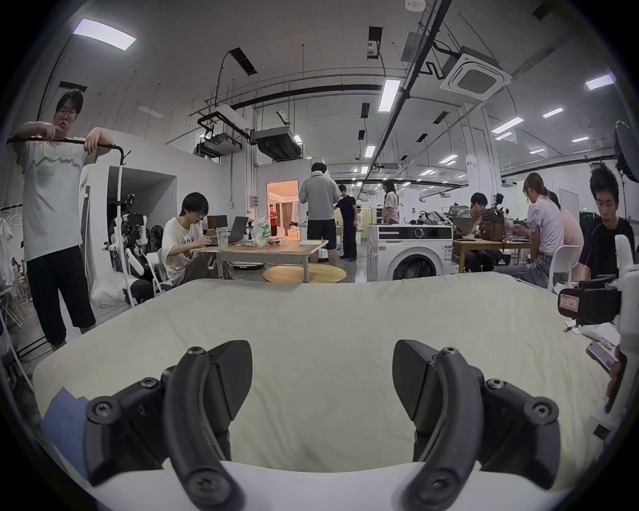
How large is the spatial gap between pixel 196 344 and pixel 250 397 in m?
0.248

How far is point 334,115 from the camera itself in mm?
5912

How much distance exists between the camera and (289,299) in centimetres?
75.4

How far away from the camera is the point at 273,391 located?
0.939 feet

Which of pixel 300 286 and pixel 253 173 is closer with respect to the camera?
pixel 300 286

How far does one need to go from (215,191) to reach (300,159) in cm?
296.8

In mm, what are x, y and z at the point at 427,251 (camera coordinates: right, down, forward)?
(749, -35, 1189)

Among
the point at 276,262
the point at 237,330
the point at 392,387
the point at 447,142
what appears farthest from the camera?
the point at 447,142

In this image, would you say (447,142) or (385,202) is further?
(447,142)

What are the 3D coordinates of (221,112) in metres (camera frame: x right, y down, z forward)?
(-2.005, -2.927, 2.783)

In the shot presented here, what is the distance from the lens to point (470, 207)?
1.838 metres

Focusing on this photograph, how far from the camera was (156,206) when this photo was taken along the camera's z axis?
11.878 ft

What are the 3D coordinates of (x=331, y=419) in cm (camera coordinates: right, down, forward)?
(1.9, 25.8, 22.6)

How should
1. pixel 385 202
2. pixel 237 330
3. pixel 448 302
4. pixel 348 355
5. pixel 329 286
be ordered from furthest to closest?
1. pixel 385 202
2. pixel 329 286
3. pixel 448 302
4. pixel 237 330
5. pixel 348 355

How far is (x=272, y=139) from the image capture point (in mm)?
4433

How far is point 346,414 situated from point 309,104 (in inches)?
286.58

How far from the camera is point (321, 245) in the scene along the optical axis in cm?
120.7

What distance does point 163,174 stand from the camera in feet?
10.339

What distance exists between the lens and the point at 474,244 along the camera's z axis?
108.2 centimetres

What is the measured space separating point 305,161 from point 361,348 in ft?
21.123

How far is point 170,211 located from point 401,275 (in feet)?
16.527

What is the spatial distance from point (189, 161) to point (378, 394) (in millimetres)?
5776

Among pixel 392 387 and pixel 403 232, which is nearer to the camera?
pixel 392 387
